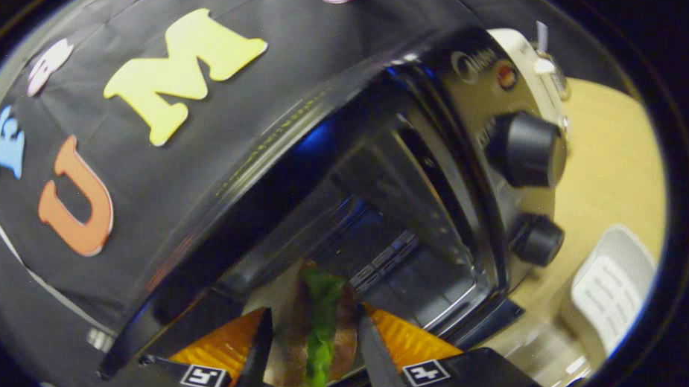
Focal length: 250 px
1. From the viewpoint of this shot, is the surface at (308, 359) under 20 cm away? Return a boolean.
true
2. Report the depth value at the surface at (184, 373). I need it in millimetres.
It's about 45 mm away.
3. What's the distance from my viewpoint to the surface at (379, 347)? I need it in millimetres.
Looks like 88 mm.
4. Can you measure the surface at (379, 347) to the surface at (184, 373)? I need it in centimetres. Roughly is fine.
Around 8 cm.
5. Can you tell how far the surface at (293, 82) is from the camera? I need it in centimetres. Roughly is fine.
Approximately 46 cm.
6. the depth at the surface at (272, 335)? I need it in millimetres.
That's 116 mm.
